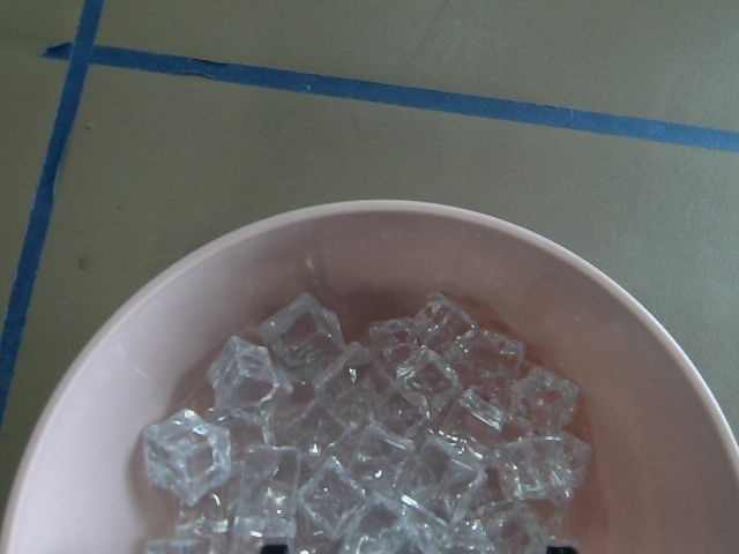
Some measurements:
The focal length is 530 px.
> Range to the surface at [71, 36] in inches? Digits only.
10.4
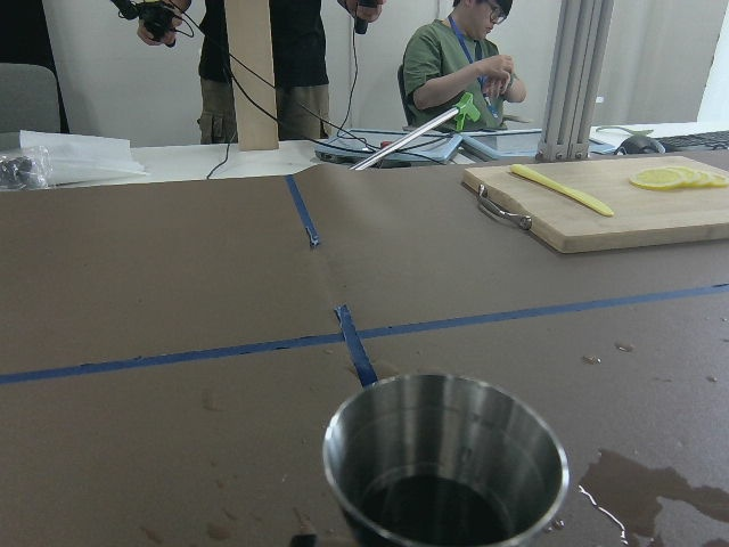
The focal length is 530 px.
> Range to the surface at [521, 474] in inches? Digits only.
6.8
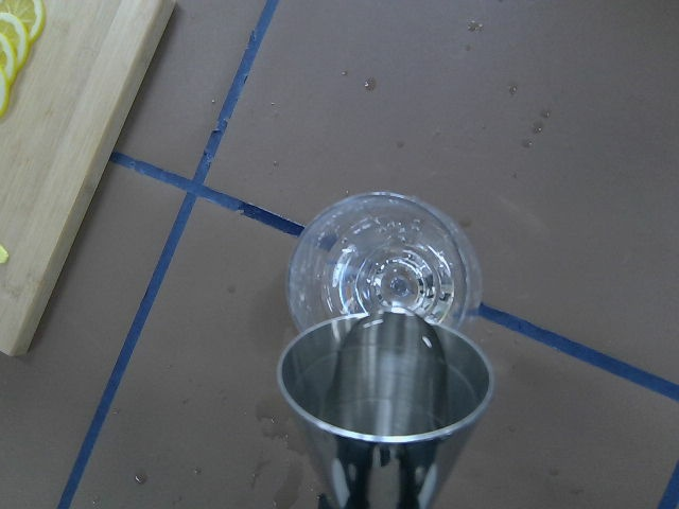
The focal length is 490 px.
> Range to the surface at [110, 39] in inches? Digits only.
16.1
